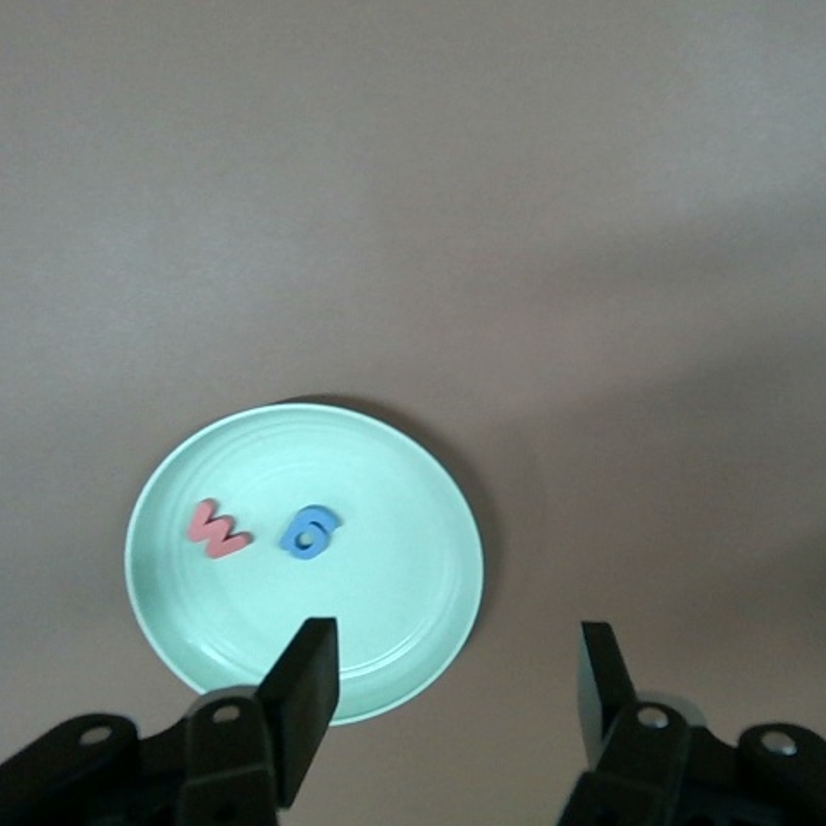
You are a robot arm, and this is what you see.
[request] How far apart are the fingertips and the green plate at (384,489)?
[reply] 0.235m
